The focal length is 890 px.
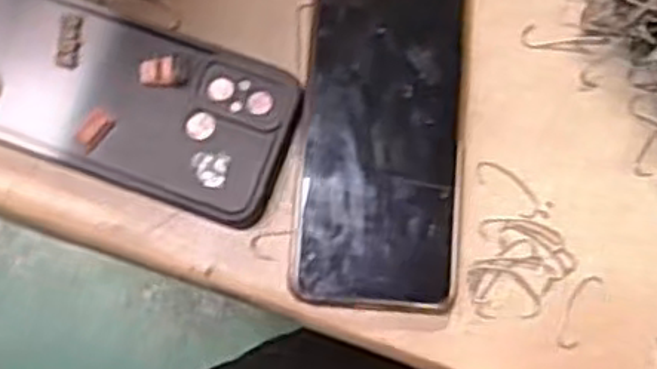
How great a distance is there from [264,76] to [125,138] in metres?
0.07

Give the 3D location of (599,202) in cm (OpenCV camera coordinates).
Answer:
(13.1, 0.9, 42.8)

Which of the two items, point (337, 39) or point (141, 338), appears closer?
point (337, 39)

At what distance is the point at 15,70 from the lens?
43.7 centimetres

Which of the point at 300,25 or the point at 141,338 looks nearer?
the point at 300,25

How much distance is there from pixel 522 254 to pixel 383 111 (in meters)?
0.10

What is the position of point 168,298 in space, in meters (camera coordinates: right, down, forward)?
(-0.214, 0.152, 1.198)

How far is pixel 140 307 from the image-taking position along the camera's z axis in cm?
120.2

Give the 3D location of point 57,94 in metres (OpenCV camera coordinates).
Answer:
(-0.131, -0.044, 0.434)

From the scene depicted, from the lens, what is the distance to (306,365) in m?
0.56

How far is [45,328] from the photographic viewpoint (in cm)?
120.8

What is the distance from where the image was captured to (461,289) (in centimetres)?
42.4

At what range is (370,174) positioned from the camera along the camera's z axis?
0.43 meters

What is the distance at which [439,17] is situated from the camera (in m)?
0.43

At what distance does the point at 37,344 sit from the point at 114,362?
0.354ft

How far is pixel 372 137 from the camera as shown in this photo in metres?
0.43

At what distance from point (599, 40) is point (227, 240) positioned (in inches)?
8.21

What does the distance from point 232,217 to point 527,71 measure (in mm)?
162

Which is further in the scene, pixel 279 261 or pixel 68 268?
pixel 68 268

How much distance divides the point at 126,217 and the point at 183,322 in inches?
31.00

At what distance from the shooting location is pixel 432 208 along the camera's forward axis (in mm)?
422
